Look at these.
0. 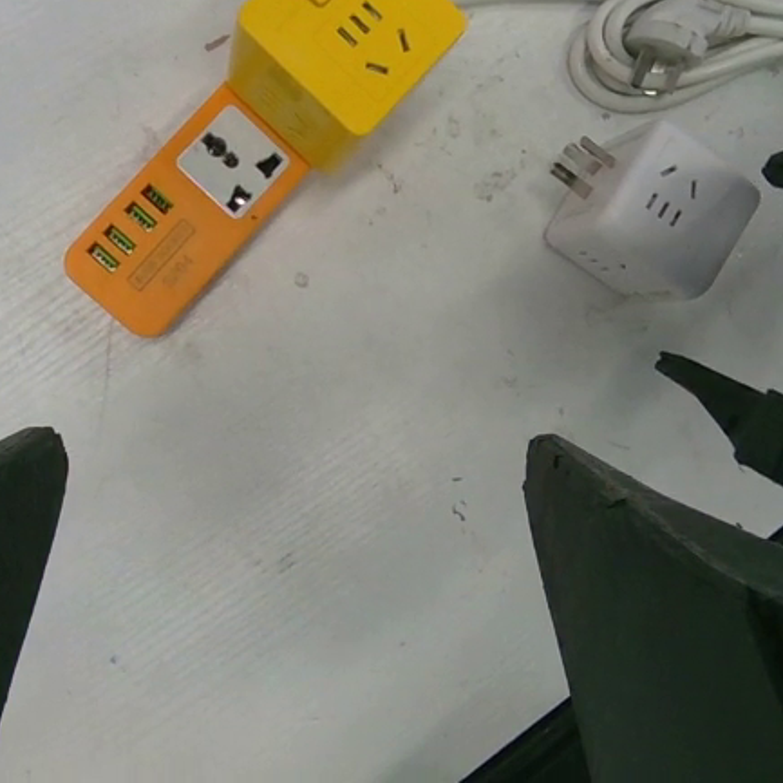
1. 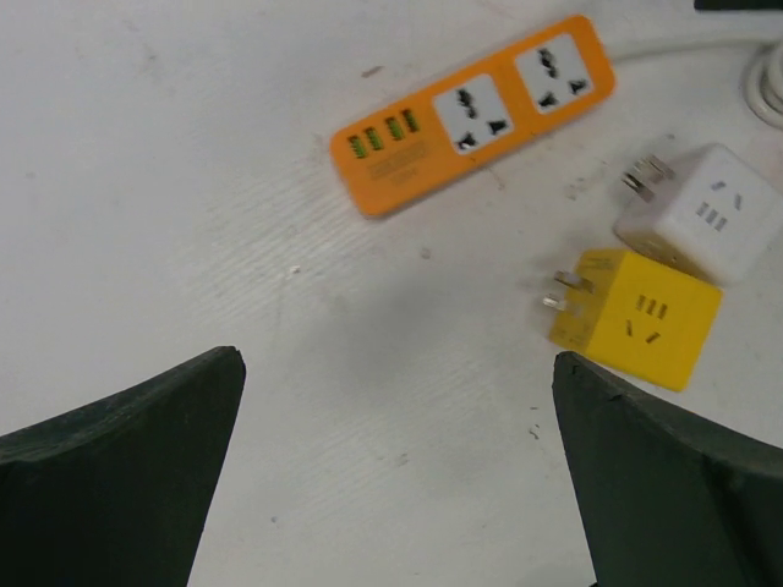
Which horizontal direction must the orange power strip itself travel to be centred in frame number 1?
left
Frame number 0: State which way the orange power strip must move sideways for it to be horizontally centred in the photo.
right
